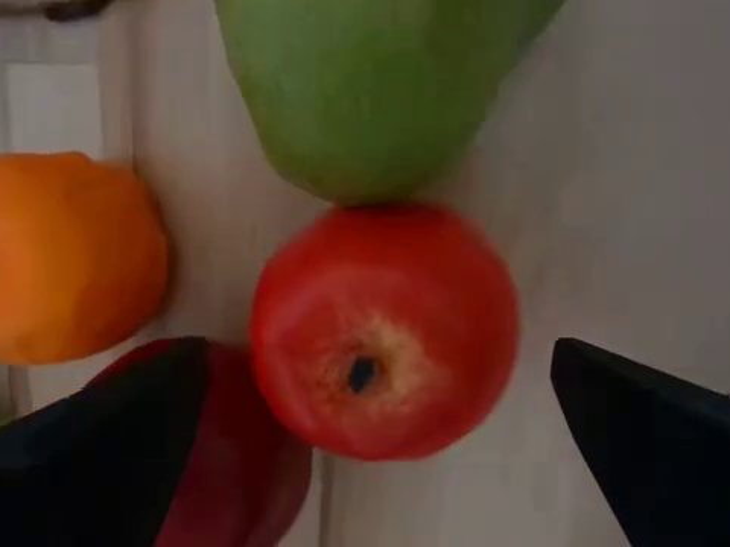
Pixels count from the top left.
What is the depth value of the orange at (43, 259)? 13.1 cm
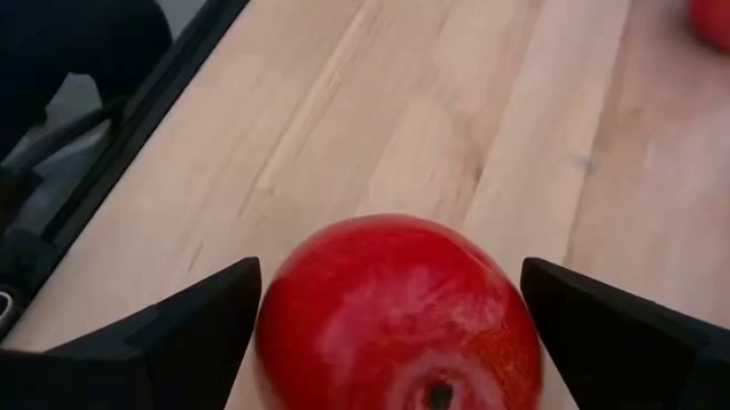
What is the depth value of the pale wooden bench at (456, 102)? 18.1 cm
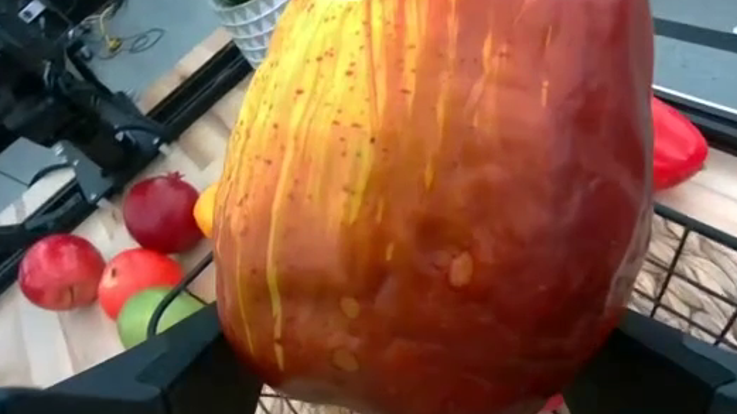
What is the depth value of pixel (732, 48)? 134.6 cm
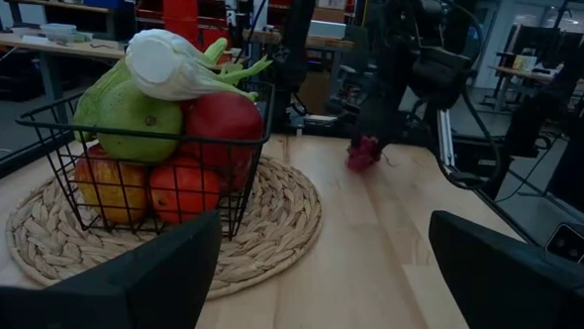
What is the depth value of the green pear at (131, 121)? 28.2 cm
